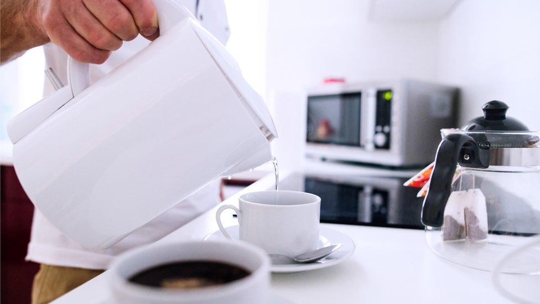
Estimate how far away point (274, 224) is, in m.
0.42
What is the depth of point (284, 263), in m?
0.45
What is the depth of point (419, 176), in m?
0.59
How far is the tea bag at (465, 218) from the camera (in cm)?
48.4
